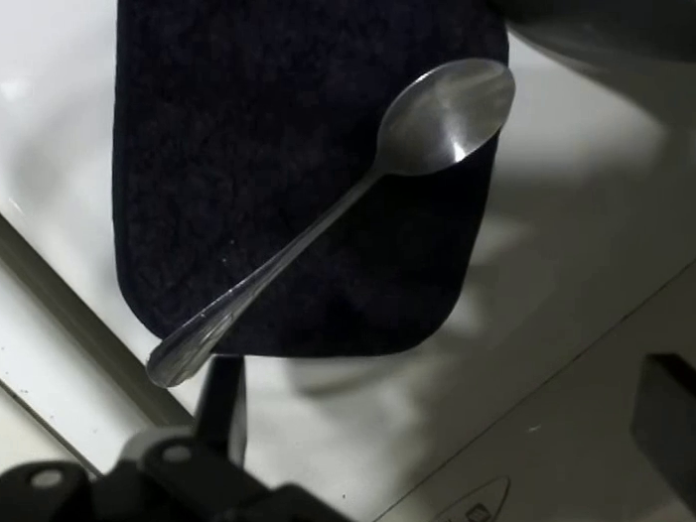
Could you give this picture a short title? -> Metal spoon on dark fabric
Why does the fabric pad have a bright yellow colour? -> The fabric pad isn't yellow; it's very dark, almost black.
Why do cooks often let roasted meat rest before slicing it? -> Resting helps the meat hold on to more of its juices when it's cut.
Looking at this photo, would you say the dark potholder seen at (253, 101) is nearer to the camera than the spot at (392, 274)? -> yep
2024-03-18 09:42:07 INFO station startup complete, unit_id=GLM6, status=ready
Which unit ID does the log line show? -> The unit ID in the log line is GLM6.
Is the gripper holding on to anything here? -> Nothing that I can see
